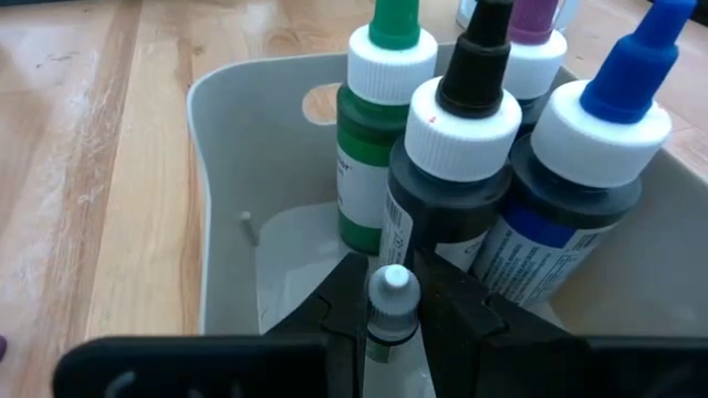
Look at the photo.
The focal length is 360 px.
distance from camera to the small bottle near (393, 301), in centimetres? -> Maybe 8.7 cm.
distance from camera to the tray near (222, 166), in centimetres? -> Maybe 14.3 cm.
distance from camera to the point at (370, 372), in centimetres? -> Maybe 13.8 cm.
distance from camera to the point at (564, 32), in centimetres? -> Maybe 34.1 cm.
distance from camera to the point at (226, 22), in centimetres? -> Maybe 34.3 cm.
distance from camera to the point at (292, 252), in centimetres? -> Maybe 17.3 cm.
